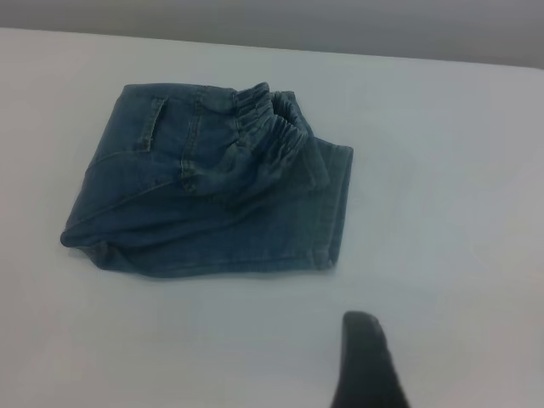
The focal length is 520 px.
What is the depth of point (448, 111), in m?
0.662
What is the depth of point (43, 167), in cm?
62.2
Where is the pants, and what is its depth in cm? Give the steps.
Position in the image: (212, 196)
Opposite edges: (83, 180), (349, 180)
Size in the image = 349 - 83 = 266 px
True size ≈ 28.6 cm
Distance from the camera = focal length · true size / size in the image = 520 · 28.6 / 266 = 55.9 cm
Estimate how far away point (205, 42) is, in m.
0.838
